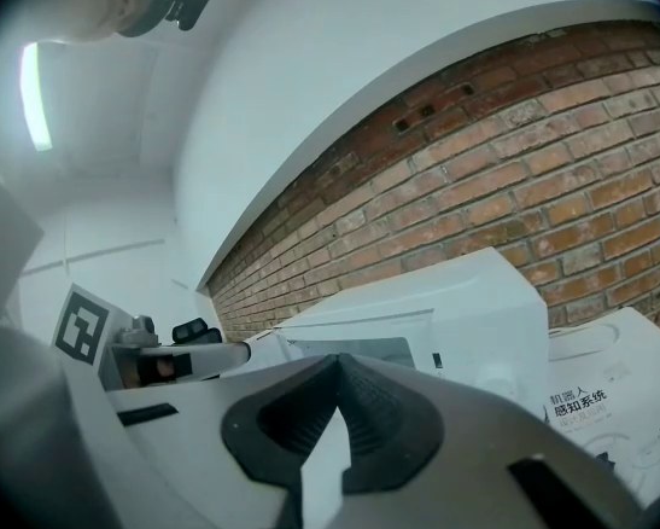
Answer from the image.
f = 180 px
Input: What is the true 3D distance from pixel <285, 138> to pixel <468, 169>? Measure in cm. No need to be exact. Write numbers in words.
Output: Forty-nine centimetres.
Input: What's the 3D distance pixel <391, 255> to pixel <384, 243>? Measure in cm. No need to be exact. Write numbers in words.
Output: Four centimetres.
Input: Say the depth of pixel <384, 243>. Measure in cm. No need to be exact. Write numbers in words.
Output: Fifty centimetres.
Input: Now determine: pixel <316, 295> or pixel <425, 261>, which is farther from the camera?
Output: Pixel <316, 295>.
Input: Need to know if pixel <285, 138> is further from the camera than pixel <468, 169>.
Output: Yep.
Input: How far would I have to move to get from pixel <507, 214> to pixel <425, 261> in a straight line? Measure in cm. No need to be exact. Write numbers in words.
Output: Twenty-three centimetres.
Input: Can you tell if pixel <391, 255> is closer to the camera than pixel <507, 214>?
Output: Nope.
